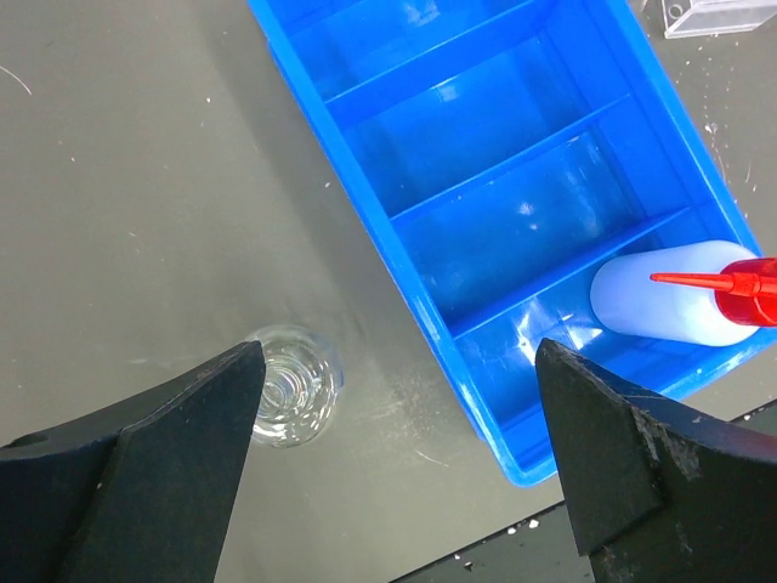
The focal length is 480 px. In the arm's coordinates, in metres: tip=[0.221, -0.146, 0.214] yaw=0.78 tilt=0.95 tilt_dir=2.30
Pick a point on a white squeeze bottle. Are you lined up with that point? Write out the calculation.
White squeeze bottle: pixel (735, 282)
Spot straight below the gripper: (380, 340)
Offset right in the picture ≈ 0.158 m
Offset up in the picture ≈ 0.028 m
Picture right, in the arm's axes = (cos(yaw), sin(yaw)) = (cos(0.78), sin(0.78)) = (0.711, 0.703)
Picture up, in the arm's axes = (-sin(yaw), cos(yaw)) = (-0.703, 0.711)
Move = offset right × picture right + offset up × picture up = 0.158 × (0.711, 0.703) + 0.028 × (-0.703, 0.711) = (0.093, 0.131) m
Target = tip + move = (0.221, -0.146) + (0.093, 0.131) = (0.314, -0.015) m
Length of the move = √(0.093² + 0.131²) = 0.161 m
Lined up (within 0.02 m)? 0.161 ≥ 0.02, so no
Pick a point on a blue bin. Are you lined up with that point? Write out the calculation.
Blue bin: pixel (511, 142)
Spot straight below the gripper: (380, 340)
Offset right in the picture ≈ 0.098 m
Offset up in the picture ≈ 0.148 m
Picture right, in the arm's axes = (cos(yaw), sin(yaw)) = (cos(0.78), sin(0.78)) = (0.711, 0.703)
Picture up, in the arm's axes = (-sin(yaw), cos(yaw)) = (-0.703, 0.711)
Move = offset right × picture right + offset up × picture up = 0.098 × (0.711, 0.703) + 0.148 × (-0.703, 0.711) = (-0.034, 0.174) m
Target = tip + move = (0.221, -0.146) + (-0.034, 0.174) = (0.187, 0.028) m
Length of the move = √((-0.034)² + 0.174²) = 0.177 m
Lined up (within 0.02 m)? 0.177 ≥ 0.02, so no
